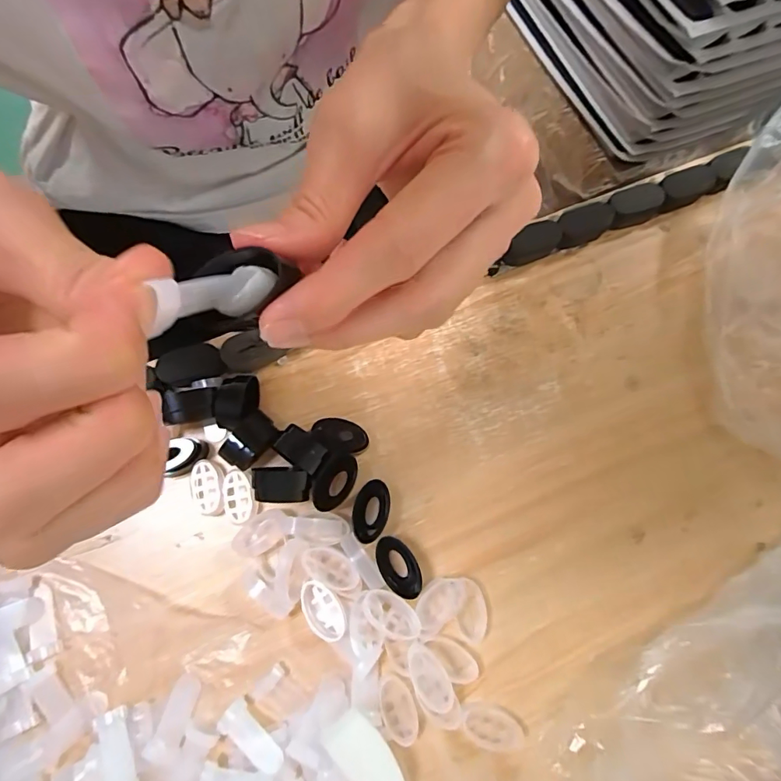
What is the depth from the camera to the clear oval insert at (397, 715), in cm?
24.1
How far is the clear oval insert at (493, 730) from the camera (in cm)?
24.2
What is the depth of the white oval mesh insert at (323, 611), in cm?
25.2
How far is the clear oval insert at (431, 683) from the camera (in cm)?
24.0
